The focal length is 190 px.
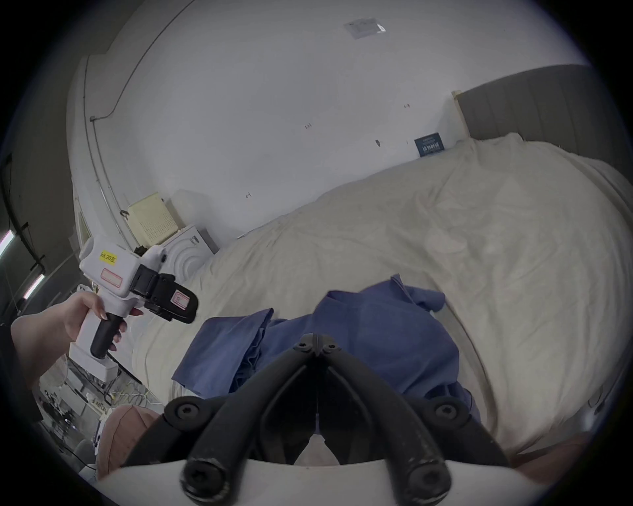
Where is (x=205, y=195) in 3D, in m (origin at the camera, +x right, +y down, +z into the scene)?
(-0.972, -0.503, 1.408)

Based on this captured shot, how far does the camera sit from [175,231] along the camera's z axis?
1455mm

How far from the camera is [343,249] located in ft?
1.344

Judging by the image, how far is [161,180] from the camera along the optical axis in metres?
1.412

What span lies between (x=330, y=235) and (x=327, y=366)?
440mm

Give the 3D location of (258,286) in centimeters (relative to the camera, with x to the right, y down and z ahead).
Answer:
(-14.6, 8.3, 45.7)

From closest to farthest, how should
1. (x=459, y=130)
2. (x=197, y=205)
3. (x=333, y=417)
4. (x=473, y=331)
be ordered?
(x=333, y=417) → (x=473, y=331) → (x=459, y=130) → (x=197, y=205)

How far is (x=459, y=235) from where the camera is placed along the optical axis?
9.73 inches

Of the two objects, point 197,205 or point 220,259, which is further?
point 197,205

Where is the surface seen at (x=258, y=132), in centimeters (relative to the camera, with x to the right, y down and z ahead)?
(-39.1, -82.1, 106.3)

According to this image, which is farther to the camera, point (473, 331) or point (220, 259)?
point (220, 259)

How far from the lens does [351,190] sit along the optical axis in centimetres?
88.5

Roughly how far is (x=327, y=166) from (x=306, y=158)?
0.144m

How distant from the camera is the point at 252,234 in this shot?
1.186m

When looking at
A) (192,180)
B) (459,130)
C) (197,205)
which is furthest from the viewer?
(197,205)

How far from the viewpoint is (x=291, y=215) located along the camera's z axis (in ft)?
3.535

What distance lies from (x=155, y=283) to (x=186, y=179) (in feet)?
5.433

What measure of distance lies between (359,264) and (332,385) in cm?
27.6

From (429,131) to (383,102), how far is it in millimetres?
325

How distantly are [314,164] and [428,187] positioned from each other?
0.843 metres

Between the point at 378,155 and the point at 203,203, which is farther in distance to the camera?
the point at 203,203

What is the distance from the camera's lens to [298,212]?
1.032 m

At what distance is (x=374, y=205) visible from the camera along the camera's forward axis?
1.764 ft
